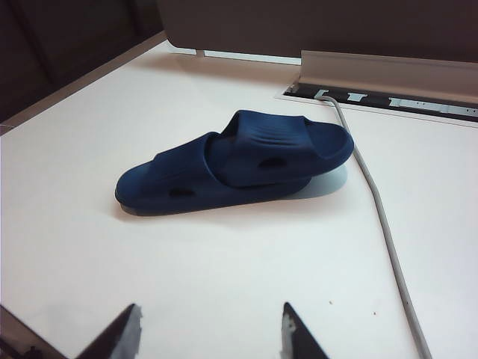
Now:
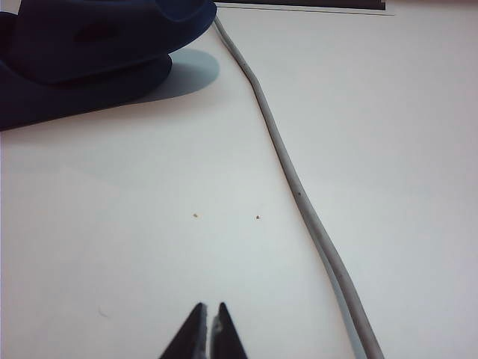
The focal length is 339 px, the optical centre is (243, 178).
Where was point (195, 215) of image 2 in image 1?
[330, 302]
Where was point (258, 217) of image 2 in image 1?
[374, 313]
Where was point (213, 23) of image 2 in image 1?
[343, 125]
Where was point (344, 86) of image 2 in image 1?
[453, 207]
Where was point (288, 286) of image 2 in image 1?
out of view
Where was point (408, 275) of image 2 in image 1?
out of view
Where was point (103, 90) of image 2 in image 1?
[266, 191]
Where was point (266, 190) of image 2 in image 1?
[381, 293]
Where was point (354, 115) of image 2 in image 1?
[458, 237]
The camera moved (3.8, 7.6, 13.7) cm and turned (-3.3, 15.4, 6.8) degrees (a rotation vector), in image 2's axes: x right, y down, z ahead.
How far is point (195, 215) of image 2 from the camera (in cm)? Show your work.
In image 1: (330, 302)
Lens distortion: small
With the camera's turn undone = (330, 302) rotated by (3.3, -15.4, -6.8) degrees = (249, 271)
Disparity in y = 271 - 215 = 56 px
Pixels from centre = 271 - 178 = 93 px
Depth = (focal length · move down - pixels from centre · move ahead) / disparity = (339 · 7.6 - 93 · 13.7) / 56 = (2576.4 - 1274.1) / 56 = 1302.3 / 56 = 23.3 cm
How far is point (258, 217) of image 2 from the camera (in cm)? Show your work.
In image 1: (374, 313)
Lens distortion: small
With the camera's turn undone = (374, 313) rotated by (3.3, -15.4, -6.8) degrees = (288, 273)
Disparity in y = 273 - 217 = 56 px
Pixels from centre = 273 - 178 = 95 px
Depth = (focal length · move down - pixels from centre · move ahead) / disparity = (339 · 7.6 - 95 · 13.7) / 56 = (2576.4 - 1301.5) / 56 = 1274.9 / 56 = 22.8 cm
